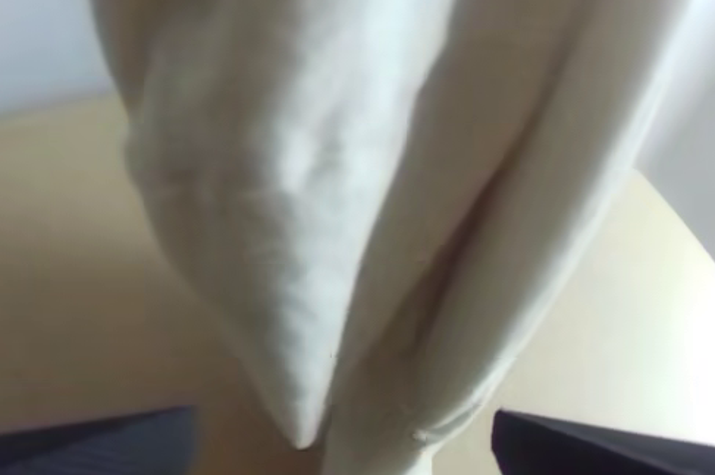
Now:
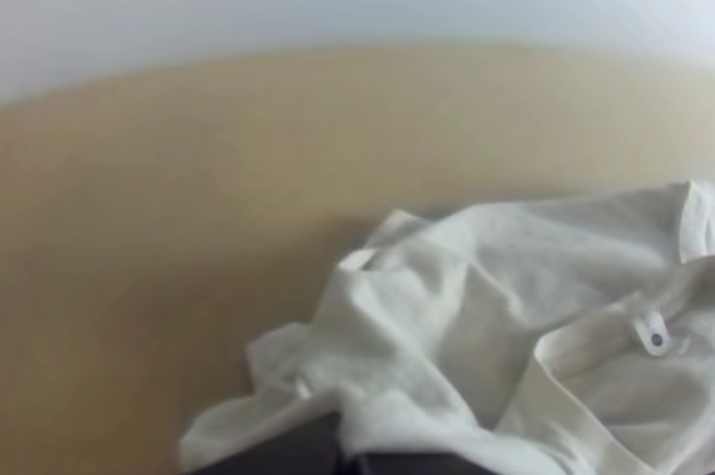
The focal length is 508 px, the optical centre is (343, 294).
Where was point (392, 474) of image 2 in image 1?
on the gripper
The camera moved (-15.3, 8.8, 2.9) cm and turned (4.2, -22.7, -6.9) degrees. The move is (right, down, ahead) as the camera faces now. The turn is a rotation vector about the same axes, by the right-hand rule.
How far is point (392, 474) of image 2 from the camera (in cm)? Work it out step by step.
Same point in image 1: it moves with the camera, so can't triangulate
Depth ≈ 6.8 cm
